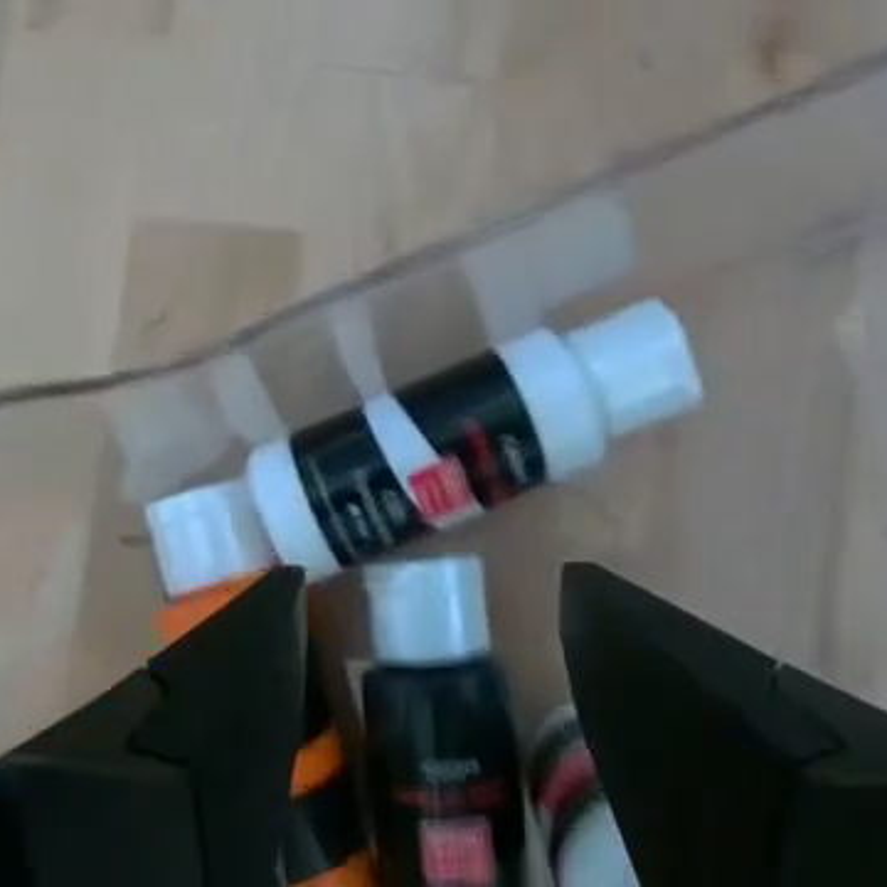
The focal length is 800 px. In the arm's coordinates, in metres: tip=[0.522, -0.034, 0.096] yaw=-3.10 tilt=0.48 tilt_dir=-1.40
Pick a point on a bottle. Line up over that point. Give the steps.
Bottle: at (425, 678)
Spot straight below the gripper: (423, 578)
Error right in the image ≈ 0.000 m
Error up in the image ≈ -0.019 m
Image right, in the arm's axes = (cos(yaw), sin(yaw)) = (cos(-3.10), sin(-3.10)) = (-0.999, -0.042)
Image up, in the arm's axes = (-sin(yaw), cos(yaw)) = (0.042, -0.999)
Move = error right * image right + error up * image up = 0.000 * (-0.999, -0.042) + (-0.019) * (0.042, -0.999) = (-0.001, 0.019) m
Goal = tip + move = (0.522, -0.034) + (-0.001, 0.019) = (0.521, -0.015) m
Distance to move = sqrt((-0.001)^2 + 0.019^2) = 0.019 m
Already lined up (within 0.02 m)? 0.019 < 0.02, so yes
